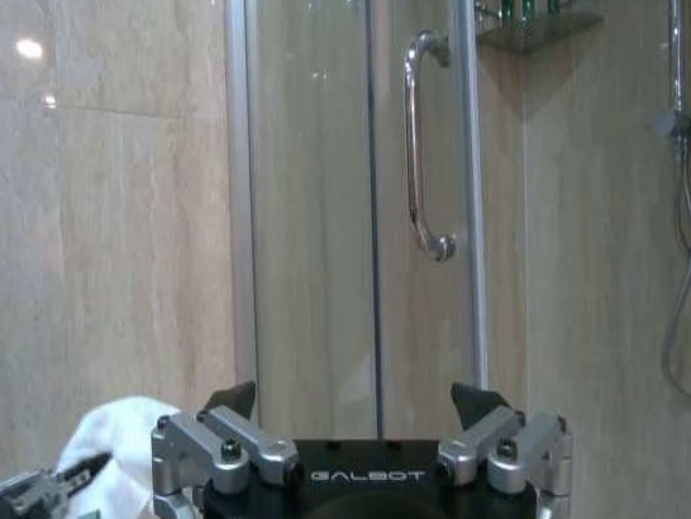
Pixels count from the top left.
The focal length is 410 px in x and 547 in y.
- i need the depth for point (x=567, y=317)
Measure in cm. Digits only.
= 113.4
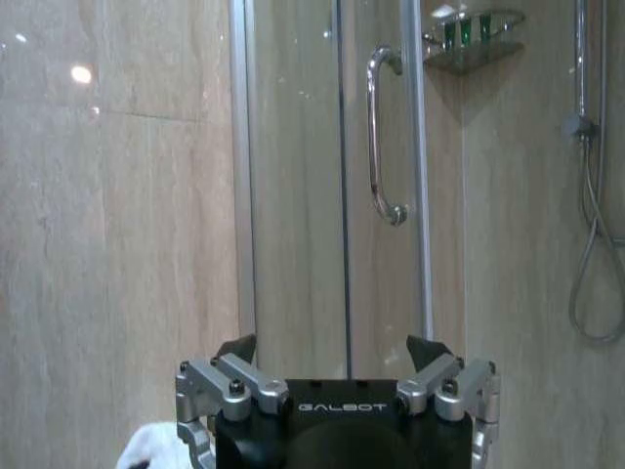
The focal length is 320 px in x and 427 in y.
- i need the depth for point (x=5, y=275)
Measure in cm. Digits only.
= 54.8
